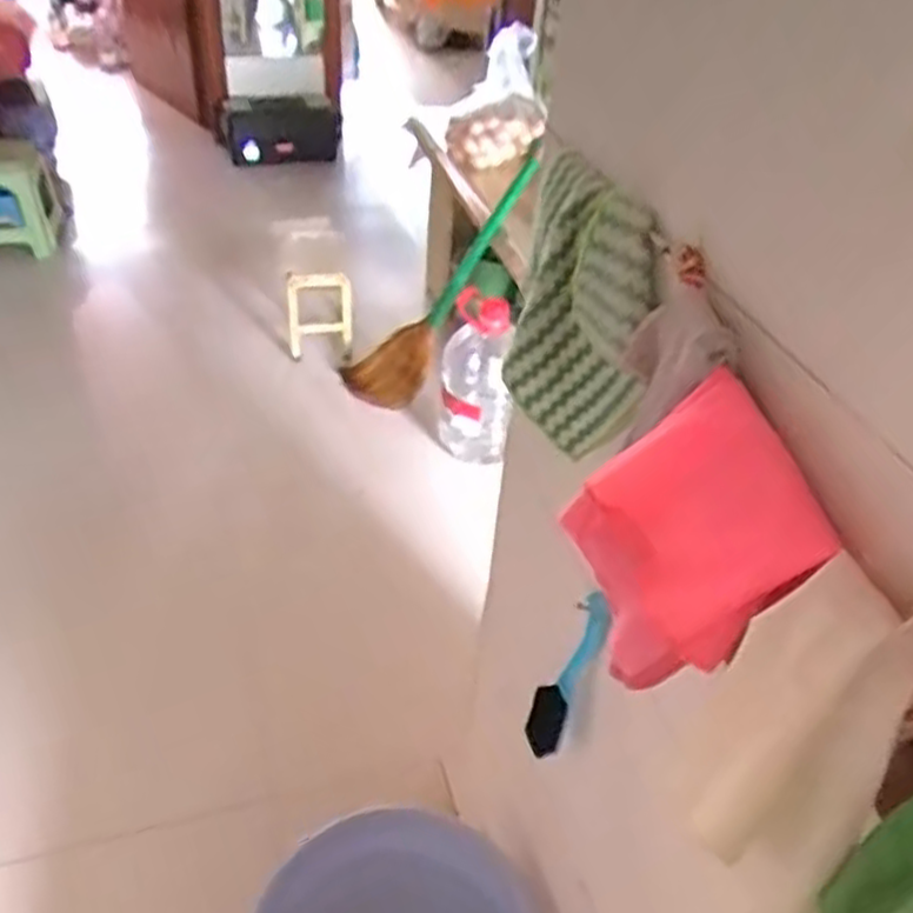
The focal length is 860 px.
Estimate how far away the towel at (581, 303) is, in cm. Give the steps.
Endpoints: (613, 181), (558, 448)
Actual size ≈ 20.8 cm
Apparent size = sqrt((613 - 558)^2 + (448 - 181)^2) = 273 px
Distance from the camera = focal length * actual size / apparent size = 860 * 20.8 / 273 = 65.5 cm
